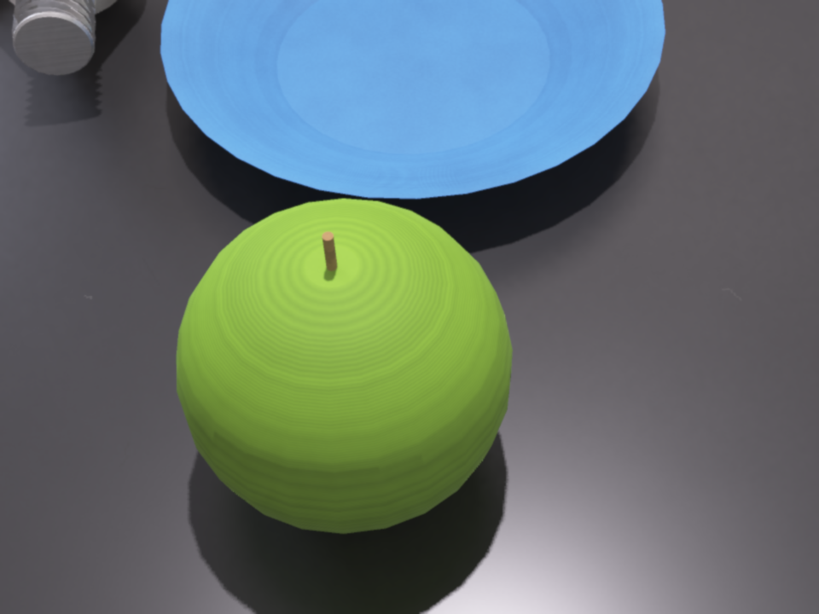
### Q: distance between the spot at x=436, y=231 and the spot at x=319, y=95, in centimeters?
13.4

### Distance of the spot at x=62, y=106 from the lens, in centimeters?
40.5

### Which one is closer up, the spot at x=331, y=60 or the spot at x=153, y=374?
spot at x=153, y=374

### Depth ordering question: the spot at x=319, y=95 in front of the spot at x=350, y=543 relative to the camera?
No.

